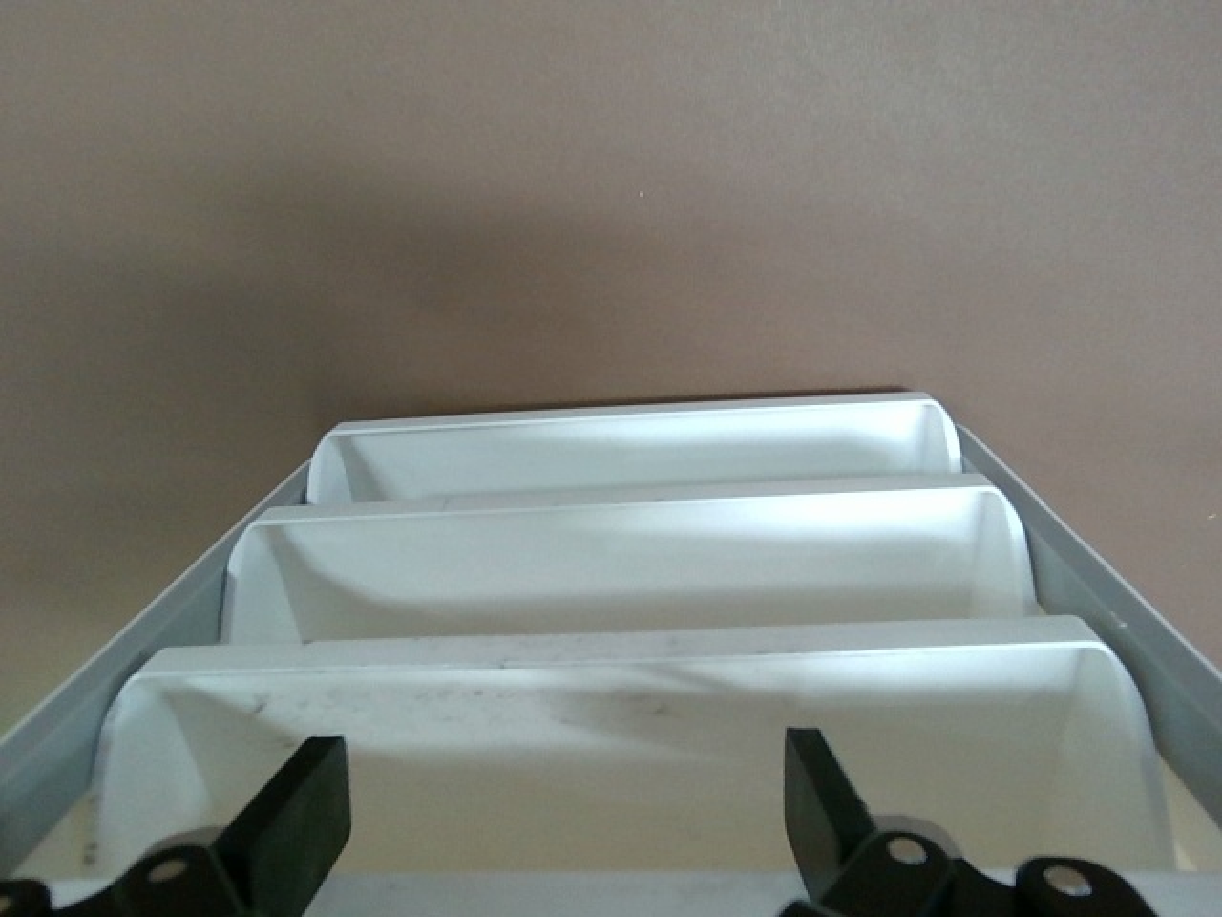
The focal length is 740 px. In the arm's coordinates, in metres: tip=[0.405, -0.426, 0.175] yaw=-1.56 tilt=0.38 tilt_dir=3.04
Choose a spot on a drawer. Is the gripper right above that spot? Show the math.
Drawer: pixel (611, 734)
Spot straight below the gripper: (570, 746)
Error right in the picture ≈ 0.008 m
Error up in the picture ≈ -0.017 m
Picture right, in the arm's axes = (cos(yaw), sin(yaw)) = (cos(-1.56), sin(-1.56)) = (0.011, -1.000)
Picture up, in the arm's axes = (-sin(yaw), cos(yaw)) = (1.000, 0.011)
Move = error right × picture right + error up × picture up = 0.008 × (0.011, -1.000) + (-0.017) × (1.000, 0.011) = (-0.017, -0.008) m
Target = tip + move = (0.405, -0.426) + (-0.017, -0.008) = (0.388, -0.434) m
Length of the move = √((-0.017)² + (-0.008)²) = 0.019 m
Lined up (within 0.02 m)? 0.019 < 0.02, so yes
